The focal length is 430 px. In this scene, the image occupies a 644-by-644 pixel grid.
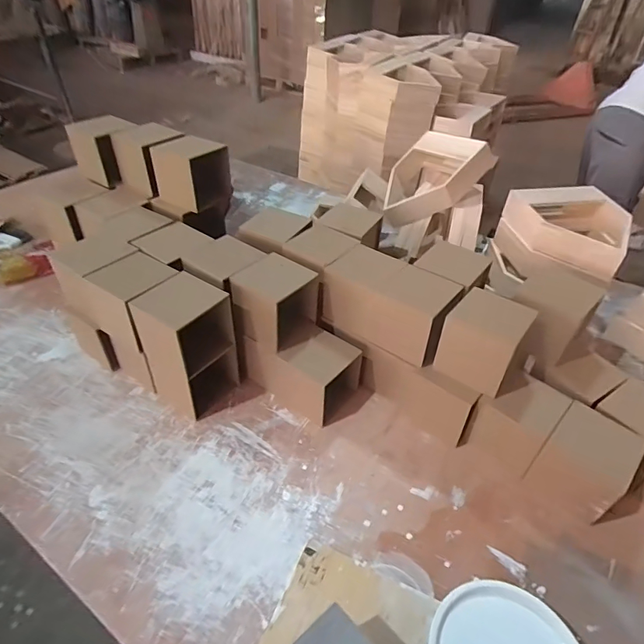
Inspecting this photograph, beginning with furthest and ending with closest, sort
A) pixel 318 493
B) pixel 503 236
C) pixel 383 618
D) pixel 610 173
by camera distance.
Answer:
1. pixel 610 173
2. pixel 503 236
3. pixel 318 493
4. pixel 383 618

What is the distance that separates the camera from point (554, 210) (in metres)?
0.971

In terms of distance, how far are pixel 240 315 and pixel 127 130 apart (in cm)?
51.4

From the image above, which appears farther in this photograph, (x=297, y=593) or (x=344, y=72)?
(x=344, y=72)

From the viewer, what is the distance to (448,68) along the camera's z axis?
161.6 centimetres

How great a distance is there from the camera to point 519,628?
49.6 centimetres

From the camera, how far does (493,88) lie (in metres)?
1.982

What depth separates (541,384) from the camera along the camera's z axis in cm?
70.7

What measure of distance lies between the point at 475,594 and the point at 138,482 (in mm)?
509

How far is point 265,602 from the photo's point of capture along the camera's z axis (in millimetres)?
562

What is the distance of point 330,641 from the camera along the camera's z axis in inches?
17.00

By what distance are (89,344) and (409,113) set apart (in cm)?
127.1

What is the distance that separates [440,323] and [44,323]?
2.815ft

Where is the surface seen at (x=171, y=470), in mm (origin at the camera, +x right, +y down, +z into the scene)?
(-245, 241, 703)

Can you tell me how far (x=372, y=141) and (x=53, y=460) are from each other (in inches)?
55.09

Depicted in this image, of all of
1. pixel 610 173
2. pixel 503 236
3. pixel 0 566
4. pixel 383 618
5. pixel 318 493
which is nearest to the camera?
pixel 383 618

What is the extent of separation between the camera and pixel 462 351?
70.9 centimetres

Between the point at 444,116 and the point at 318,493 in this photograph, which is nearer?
the point at 318,493

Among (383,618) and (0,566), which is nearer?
(383,618)

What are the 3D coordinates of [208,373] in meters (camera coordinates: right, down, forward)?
(-0.195, 0.088, 0.738)

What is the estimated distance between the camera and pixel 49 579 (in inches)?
48.72

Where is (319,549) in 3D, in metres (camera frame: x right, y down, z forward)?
(-0.004, 0.323, 0.612)

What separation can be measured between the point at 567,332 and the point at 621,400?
0.131 m
